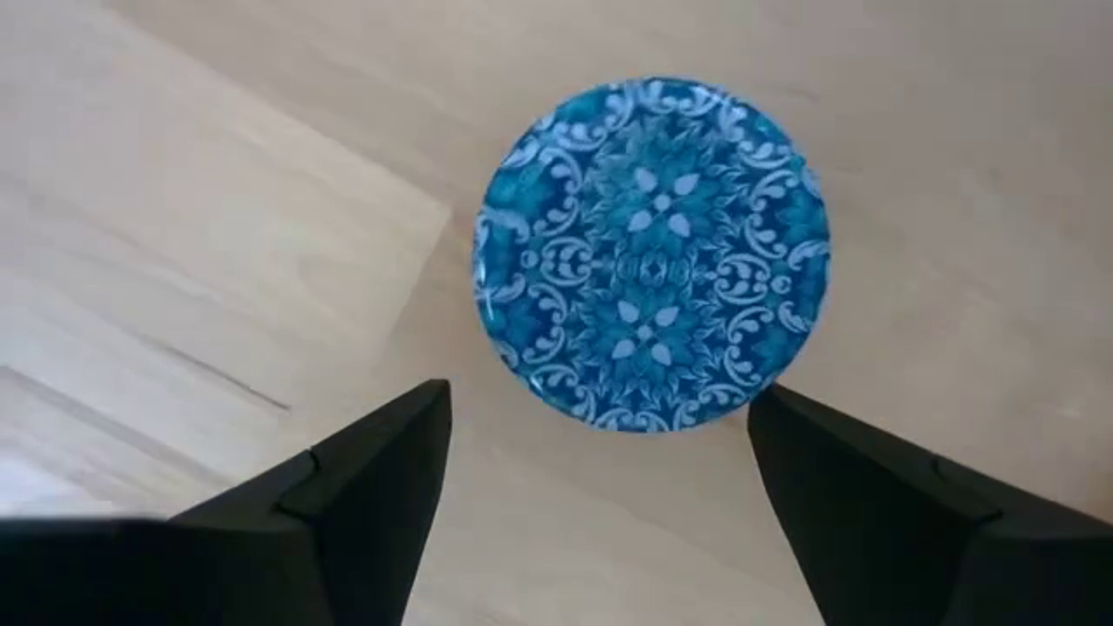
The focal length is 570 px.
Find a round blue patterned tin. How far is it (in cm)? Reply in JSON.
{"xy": [651, 253], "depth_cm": 8.0}
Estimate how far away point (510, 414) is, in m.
0.141
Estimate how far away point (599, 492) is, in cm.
14.5
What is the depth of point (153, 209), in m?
0.132
